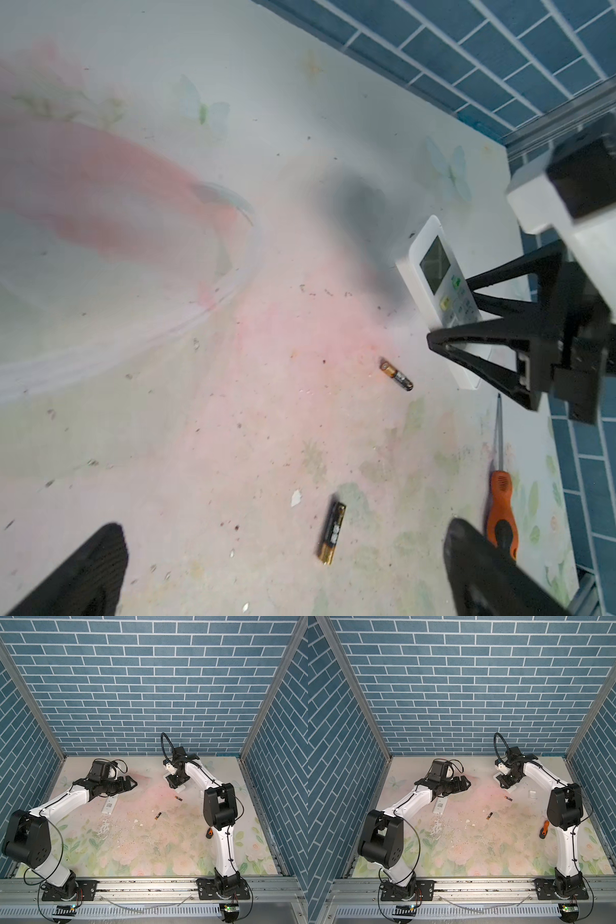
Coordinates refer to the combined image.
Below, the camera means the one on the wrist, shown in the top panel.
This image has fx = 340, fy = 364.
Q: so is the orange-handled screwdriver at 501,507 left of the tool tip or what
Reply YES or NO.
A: NO
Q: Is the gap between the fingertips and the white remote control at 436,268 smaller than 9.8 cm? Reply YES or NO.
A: NO
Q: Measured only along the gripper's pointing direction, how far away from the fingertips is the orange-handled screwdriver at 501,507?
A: about 8.7 in
